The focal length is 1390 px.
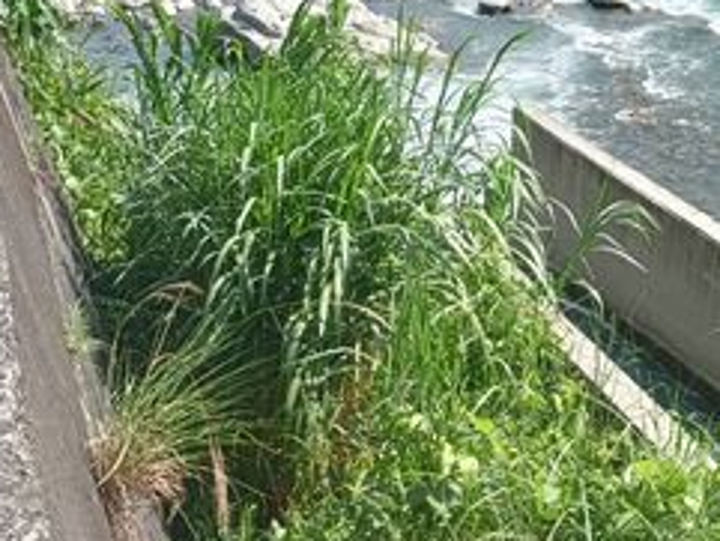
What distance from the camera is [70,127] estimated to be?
17.7 feet

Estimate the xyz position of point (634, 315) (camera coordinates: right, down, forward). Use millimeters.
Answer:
(1426, 236, 7142)

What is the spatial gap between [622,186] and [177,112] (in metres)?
3.48

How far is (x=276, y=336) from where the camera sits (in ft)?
11.7

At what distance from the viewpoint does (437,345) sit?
3643 millimetres

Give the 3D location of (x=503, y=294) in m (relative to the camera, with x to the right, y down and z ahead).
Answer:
(0.41, 0.07, 3.97)

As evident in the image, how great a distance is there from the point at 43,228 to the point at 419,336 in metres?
0.98

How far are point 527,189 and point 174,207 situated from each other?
109 cm

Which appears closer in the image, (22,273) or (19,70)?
(22,273)

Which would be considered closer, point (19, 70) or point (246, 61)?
point (246, 61)

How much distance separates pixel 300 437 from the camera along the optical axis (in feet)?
11.6

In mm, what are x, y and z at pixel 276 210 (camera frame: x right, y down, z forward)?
(-209, -155, 3622)

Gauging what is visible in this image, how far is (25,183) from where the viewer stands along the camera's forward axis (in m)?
3.08

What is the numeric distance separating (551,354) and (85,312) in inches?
56.1

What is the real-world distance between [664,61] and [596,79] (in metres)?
0.91

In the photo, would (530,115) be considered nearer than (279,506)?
No

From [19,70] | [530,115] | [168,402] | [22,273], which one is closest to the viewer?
[22,273]

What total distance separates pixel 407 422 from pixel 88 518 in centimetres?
153

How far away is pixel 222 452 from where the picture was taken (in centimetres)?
352

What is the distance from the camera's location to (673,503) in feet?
9.82

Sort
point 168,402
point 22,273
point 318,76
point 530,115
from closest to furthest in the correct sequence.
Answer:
point 22,273
point 168,402
point 318,76
point 530,115

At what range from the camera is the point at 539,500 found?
121 inches

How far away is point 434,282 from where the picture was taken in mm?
3718
